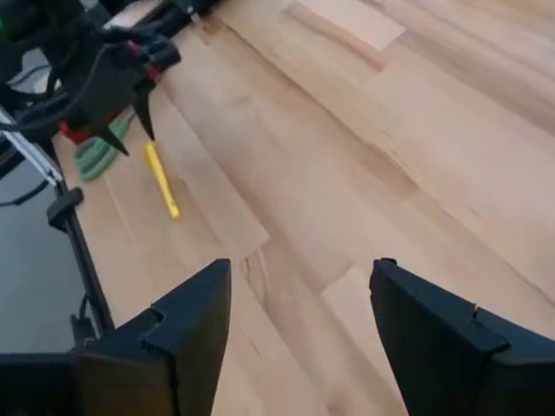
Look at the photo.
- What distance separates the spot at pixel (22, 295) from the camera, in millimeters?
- It's roughly 1673 millimeters from the lens.
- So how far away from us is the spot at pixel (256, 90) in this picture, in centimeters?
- I'd estimate 49.0 centimeters.
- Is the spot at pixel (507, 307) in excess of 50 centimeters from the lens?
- no
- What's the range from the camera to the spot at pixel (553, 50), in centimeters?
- Close to 36.9 centimeters.
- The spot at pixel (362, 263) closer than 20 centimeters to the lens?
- no
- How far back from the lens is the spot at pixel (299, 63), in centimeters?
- Depth: 48.4 centimeters.
